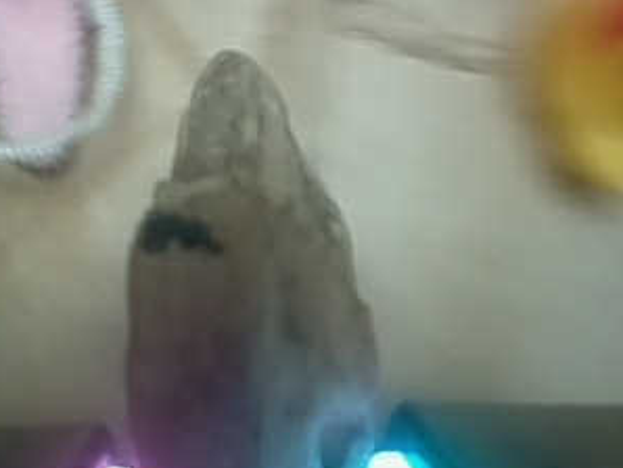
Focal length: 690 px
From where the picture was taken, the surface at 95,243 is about 93 mm away.
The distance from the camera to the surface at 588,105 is 93 mm.
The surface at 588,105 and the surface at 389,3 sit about 30 mm from each other.
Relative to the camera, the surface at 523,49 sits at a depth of 101 mm.
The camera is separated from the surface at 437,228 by 101 mm.
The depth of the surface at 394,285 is 101 mm.
